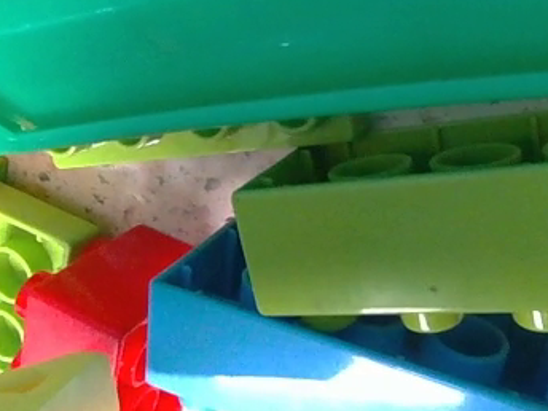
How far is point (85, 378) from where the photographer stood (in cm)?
8.9

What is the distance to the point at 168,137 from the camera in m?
0.114

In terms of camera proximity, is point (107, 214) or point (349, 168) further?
point (107, 214)

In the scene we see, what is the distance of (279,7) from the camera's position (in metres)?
0.063

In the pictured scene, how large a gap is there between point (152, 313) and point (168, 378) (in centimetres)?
1.1

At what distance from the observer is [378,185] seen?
7.8 cm

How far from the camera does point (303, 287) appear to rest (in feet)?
0.288

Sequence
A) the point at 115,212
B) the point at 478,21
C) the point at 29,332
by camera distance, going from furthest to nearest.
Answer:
the point at 115,212
the point at 29,332
the point at 478,21

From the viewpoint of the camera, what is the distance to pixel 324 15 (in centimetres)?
6.3

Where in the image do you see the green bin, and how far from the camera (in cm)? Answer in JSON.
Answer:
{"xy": [308, 2], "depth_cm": 6.2}

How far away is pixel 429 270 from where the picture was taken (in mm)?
79

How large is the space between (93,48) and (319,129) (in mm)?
40

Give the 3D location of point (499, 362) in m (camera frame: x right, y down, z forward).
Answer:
(0.031, 0.022, 0.086)

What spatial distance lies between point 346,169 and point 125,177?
6.0 centimetres

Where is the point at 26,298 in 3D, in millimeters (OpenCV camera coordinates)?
(-43, 16, 116)

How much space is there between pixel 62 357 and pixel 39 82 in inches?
1.51

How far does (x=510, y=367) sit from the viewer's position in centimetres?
9.0
